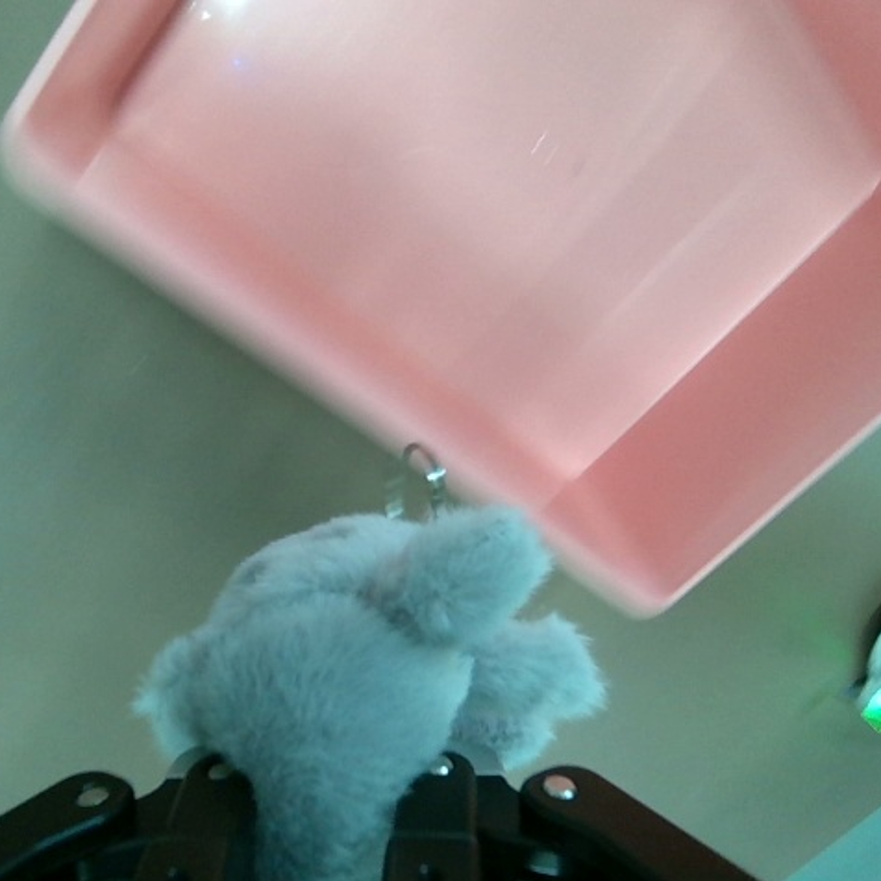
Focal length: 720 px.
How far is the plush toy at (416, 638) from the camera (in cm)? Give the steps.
True size ≈ 6.1 cm
Opposite edges: (245, 775), (539, 540)
Size in pixels = √((539 - 245)² + (775 - 540)²) = 376 px
Depth = focal length × true size / size in pixels = 720 × 6.1 / 376 = 11.7 cm
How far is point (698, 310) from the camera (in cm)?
37.3
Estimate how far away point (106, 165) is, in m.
0.24
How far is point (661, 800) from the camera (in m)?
0.61
